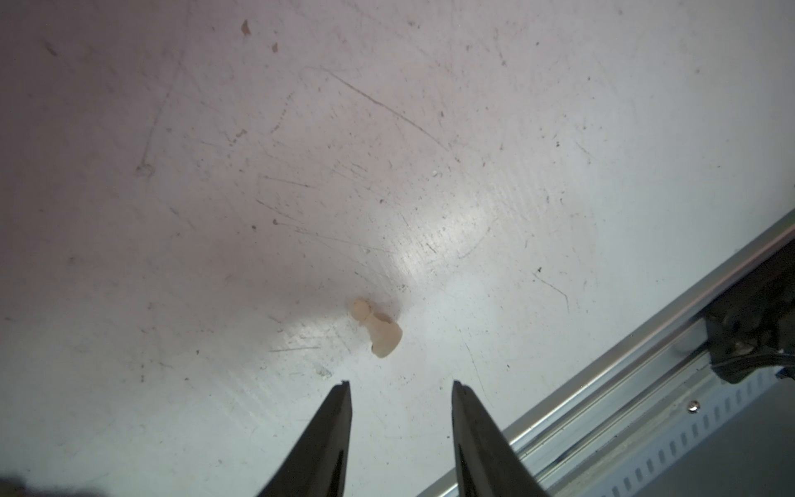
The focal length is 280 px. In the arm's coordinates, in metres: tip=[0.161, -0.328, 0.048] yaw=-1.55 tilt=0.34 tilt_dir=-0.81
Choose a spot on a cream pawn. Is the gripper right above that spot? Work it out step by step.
Cream pawn: pixel (379, 329)
Spot straight below the gripper: (379, 339)
Offset right in the picture ≈ 0.000 m
Offset up in the picture ≈ 0.004 m
Picture right, in the arm's axes = (cos(yaw), sin(yaw)) = (cos(-1.55), sin(-1.55)) = (0.021, -1.000)
Picture up, in the arm's axes = (-sin(yaw), cos(yaw)) = (1.000, 0.021)
Move = offset right × picture right + offset up × picture up = 0.000 × (0.021, -1.000) + 0.004 × (1.000, 0.021) = (0.004, 0.000) m
Goal = tip + move = (0.161, -0.328) + (0.004, 0.000) = (0.165, -0.328) m
Length of the move = √(0.004² + 0.000²) = 0.004 m
Lined up (within 0.02 m)? 0.004 < 0.02, so yes
